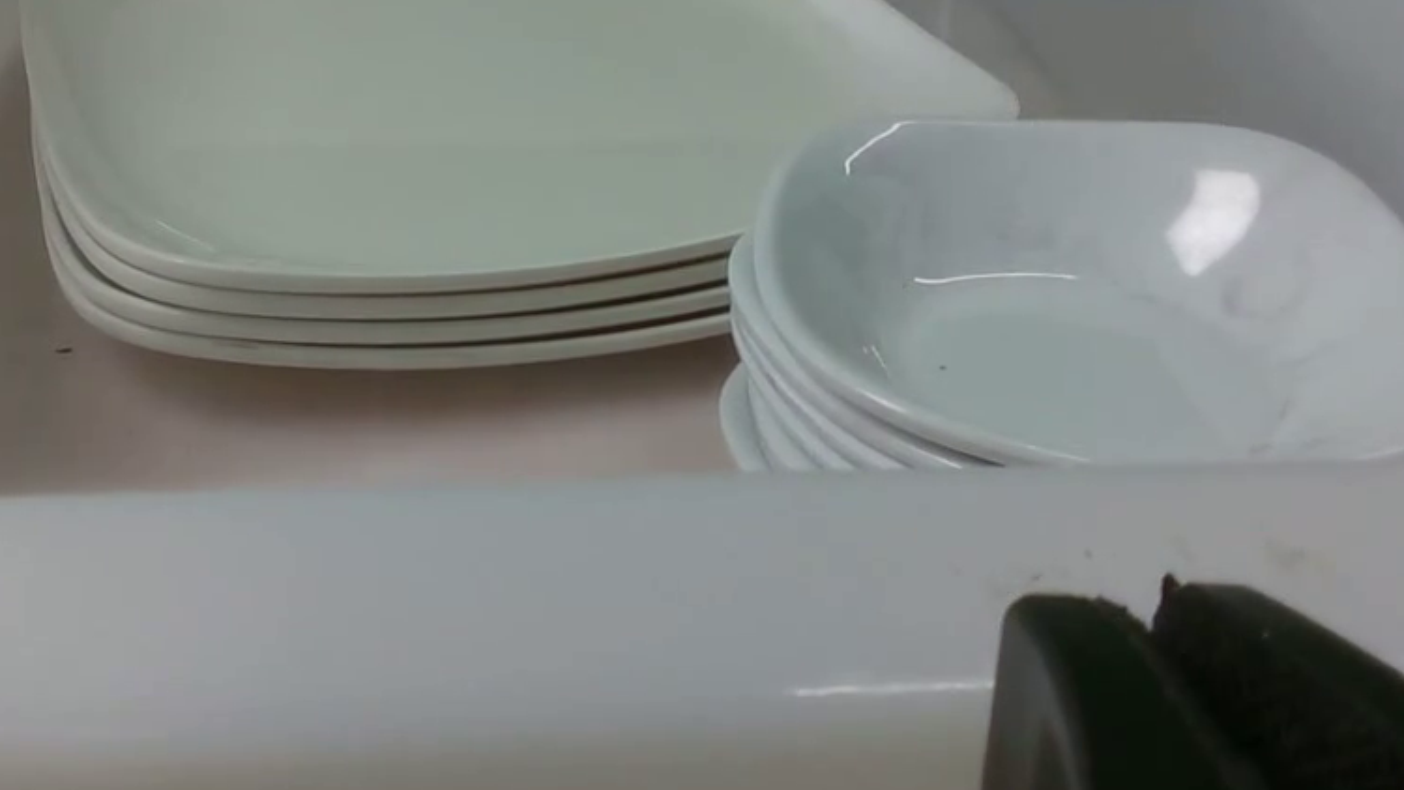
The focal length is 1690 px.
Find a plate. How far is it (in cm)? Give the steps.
Pixel: (468, 81)
Endpoints: (40, 119), (925, 33)
Apparent span = √((925 - 40)² + (119 - 33)²) = 889 px
Real span ≈ 23.4 cm
Depth = focal length × real span / apparent span = 1690 × 23.4 / 889 = 44.5 cm
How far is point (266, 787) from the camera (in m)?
0.123
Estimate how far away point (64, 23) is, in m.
0.481
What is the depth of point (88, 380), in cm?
40.6
